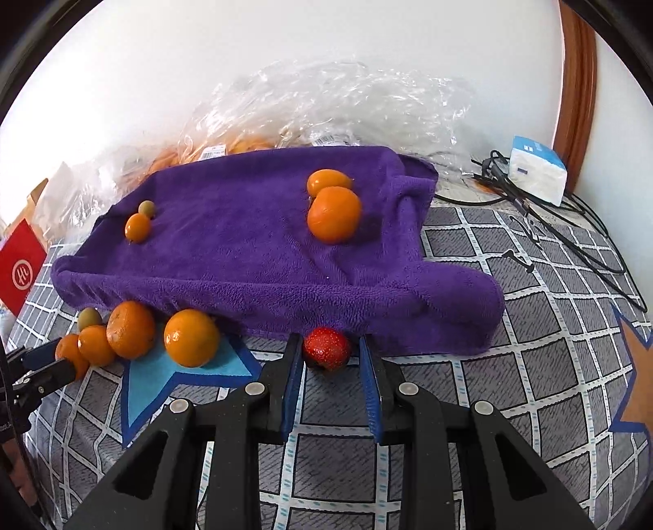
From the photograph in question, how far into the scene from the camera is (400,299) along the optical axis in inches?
4.38

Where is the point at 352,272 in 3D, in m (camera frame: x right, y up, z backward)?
(0.013, 0.003, -0.163)

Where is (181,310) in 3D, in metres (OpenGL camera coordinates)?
(-0.091, -0.020, -0.132)

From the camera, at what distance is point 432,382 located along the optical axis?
0.116 meters

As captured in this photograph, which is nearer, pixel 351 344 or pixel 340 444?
pixel 340 444

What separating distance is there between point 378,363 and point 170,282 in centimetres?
12.1

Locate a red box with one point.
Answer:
(18,269)

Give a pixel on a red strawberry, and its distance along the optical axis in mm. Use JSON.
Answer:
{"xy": [327, 349], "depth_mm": 106}

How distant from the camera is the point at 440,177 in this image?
26.6 cm

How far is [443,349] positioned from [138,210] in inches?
13.37

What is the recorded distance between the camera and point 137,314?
12.7 centimetres

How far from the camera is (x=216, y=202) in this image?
248 millimetres

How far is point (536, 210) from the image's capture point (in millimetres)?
222

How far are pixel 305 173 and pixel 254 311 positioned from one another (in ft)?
0.630

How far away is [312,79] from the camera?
29.4cm

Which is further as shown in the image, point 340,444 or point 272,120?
point 272,120

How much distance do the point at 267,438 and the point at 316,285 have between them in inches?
2.87

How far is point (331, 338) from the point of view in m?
0.111

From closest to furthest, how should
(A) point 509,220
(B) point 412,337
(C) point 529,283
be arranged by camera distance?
(B) point 412,337 < (C) point 529,283 < (A) point 509,220
